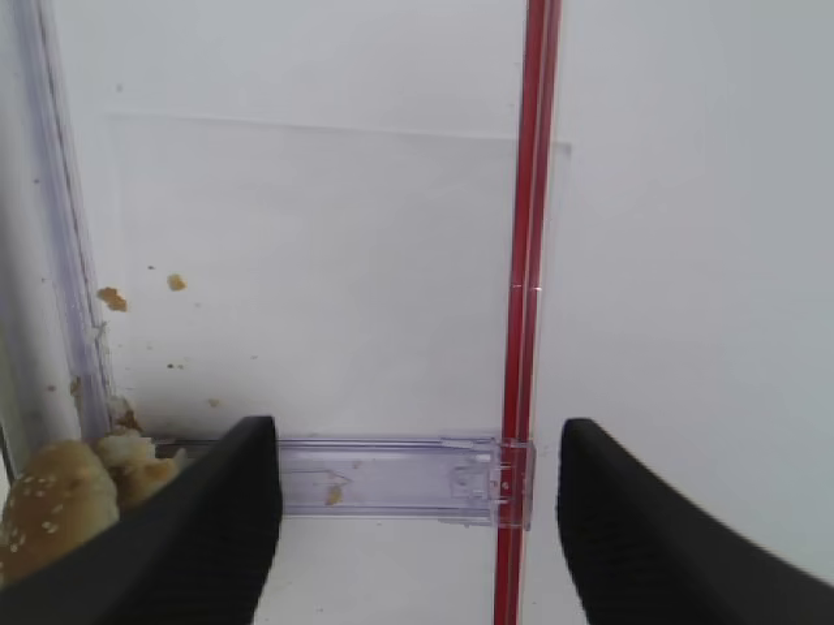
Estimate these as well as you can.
Q: Sideways adjustment for the sesame bun at (61, 500)? Reply in plain English.
A: The side offset from the fingertips to the sesame bun at (61, 500) works out to 3.8 inches left.
Q: What's the approach distance from the fingertips to the sesame bun at (61, 500)? Reply in plain English.
A: The axial distance from the jaws to the sesame bun at (61, 500) is 1.6 inches.
